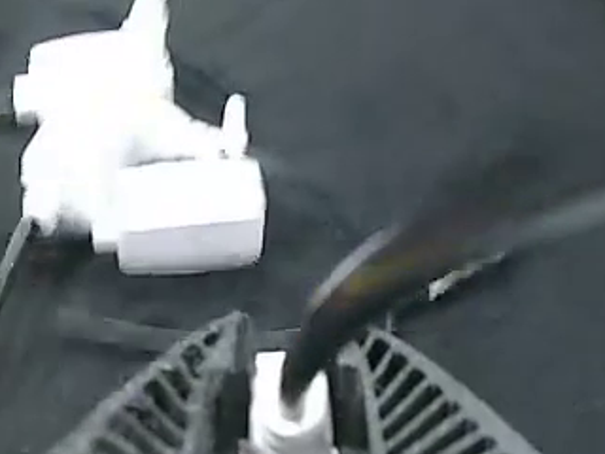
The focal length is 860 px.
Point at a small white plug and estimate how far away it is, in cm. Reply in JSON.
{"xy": [288, 453], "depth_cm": 11.8}
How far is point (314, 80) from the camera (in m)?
0.363
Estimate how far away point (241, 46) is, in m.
0.369
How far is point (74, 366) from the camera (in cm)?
26.7
